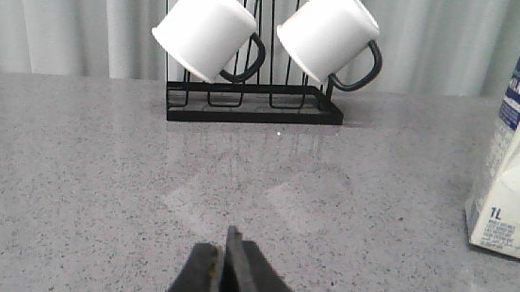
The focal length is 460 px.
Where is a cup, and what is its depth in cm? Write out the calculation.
Pixel: (207, 25)
Endpoints: (187, 70), (241, 5)
Size in the image = √((241 − 187)² + (70 − 5)²) = 85 px
True size ≈ 8.8 cm
Distance = focal length × true size ÷ size in the image = 460 × 8.8 ÷ 85 = 47.6 cm
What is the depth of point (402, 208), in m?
0.408
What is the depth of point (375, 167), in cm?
48.4
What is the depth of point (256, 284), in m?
0.093
